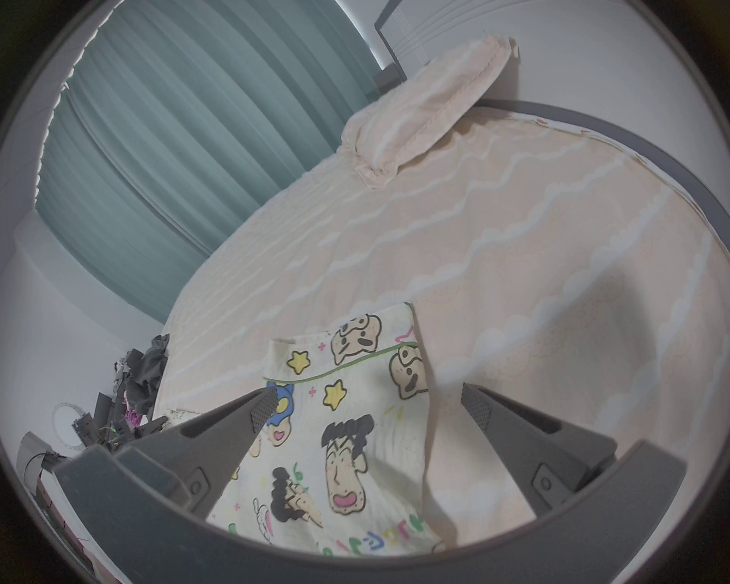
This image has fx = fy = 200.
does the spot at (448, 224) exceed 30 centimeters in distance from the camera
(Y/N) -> N
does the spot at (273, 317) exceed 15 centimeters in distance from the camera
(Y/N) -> Y
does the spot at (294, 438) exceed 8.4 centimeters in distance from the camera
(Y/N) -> Y
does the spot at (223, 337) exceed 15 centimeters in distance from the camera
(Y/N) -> Y
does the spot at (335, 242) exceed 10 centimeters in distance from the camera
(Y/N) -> Y
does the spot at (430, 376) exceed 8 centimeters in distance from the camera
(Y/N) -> Y
